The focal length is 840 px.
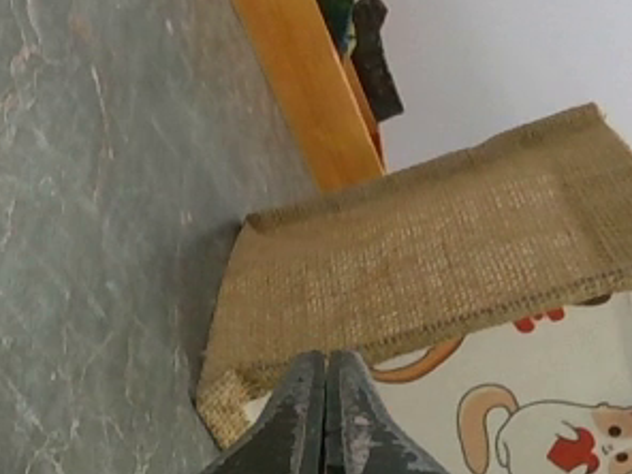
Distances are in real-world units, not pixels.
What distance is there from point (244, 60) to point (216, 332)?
0.254 m

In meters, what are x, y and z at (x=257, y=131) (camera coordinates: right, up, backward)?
(-0.032, 0.059, -0.466)

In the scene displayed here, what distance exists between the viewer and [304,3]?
51.8 centimetres

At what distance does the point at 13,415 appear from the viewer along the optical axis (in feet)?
0.526

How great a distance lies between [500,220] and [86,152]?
0.138m

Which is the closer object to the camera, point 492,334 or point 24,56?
point 24,56

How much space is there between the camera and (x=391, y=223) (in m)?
0.306

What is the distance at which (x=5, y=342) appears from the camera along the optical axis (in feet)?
0.545

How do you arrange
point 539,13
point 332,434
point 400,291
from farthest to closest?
1. point 539,13
2. point 400,291
3. point 332,434

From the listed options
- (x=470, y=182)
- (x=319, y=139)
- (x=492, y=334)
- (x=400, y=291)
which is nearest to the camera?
(x=492, y=334)

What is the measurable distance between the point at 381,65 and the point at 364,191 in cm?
30.7

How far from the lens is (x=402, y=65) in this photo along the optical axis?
810 millimetres

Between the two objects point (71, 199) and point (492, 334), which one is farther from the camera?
point (492, 334)

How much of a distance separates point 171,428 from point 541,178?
16.0 centimetres

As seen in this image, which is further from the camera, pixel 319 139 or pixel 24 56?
pixel 319 139

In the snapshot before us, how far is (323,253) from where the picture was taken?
304 mm

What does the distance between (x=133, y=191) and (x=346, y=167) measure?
1.074 feet

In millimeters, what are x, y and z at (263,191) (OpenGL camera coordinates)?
(-26, 23, -427)

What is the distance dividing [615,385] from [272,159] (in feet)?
0.897

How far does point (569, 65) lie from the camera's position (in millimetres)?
806

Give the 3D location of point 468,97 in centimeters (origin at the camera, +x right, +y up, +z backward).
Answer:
(15.2, 13.9, -82.6)

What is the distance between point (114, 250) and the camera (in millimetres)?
231

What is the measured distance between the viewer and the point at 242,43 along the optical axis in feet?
1.673
